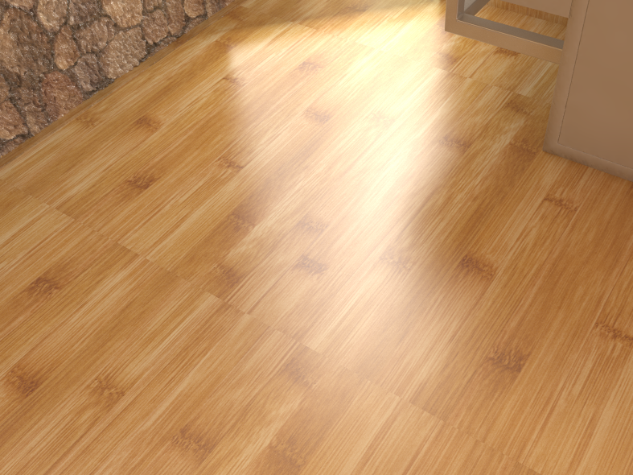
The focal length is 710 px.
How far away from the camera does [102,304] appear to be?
1285 millimetres

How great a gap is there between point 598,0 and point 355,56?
69 centimetres

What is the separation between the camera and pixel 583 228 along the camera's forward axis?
1327 mm

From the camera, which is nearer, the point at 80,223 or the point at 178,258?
the point at 178,258

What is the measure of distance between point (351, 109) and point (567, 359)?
77 centimetres

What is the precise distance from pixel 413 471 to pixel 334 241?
48 centimetres

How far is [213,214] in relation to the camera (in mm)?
1426

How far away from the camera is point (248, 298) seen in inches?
50.0

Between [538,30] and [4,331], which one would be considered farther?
[538,30]

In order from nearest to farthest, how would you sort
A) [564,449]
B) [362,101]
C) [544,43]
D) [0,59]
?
[564,449] < [544,43] < [0,59] < [362,101]

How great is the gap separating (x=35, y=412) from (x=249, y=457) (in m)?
0.36

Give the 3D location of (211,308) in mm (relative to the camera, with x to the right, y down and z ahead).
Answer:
(-185, 125, 1259)

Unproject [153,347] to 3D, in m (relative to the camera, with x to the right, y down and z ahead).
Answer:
(-0.27, 0.19, 1.21)

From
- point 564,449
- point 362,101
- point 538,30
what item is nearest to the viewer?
point 564,449

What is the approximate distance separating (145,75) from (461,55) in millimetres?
786

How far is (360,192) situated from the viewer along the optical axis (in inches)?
56.7

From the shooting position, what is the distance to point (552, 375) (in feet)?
3.65

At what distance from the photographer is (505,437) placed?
1.05 meters

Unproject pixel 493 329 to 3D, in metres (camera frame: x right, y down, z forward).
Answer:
(0.30, 0.15, 1.18)

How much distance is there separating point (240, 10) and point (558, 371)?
135 cm

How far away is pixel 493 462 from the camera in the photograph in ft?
3.35

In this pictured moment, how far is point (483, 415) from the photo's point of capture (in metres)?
1.07

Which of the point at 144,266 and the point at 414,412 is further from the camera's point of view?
the point at 144,266
